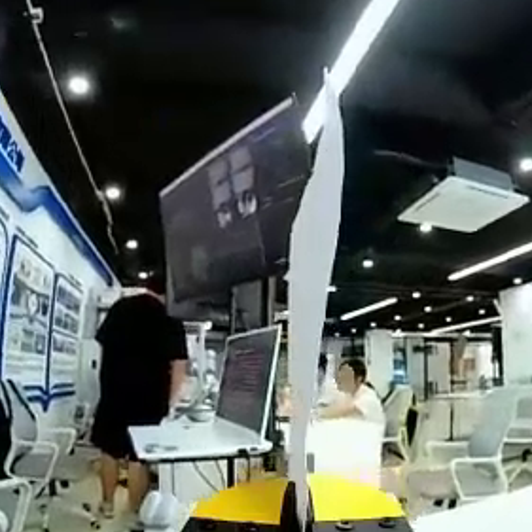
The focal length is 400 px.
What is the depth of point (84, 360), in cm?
414.6
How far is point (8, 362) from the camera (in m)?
2.22
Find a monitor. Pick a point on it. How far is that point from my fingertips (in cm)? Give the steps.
Where the fingertips would meet: at (328, 462), depth ~ 12.8 cm
Monitor: at (250, 354), depth ~ 91.6 cm
Ahead = object depth - fingertip depth = 91.6 - 12.8 = 78.8 cm
Right of the fingertips ~ -11.5 cm
Down from the fingertips ~ 7.4 cm
Distance = sqrt(ahead**2 + right**2 + down**2) = sqrt(78.8**2 + (-11.5)**2 + 7.4**2) = 80.0 cm
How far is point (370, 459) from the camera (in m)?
2.12
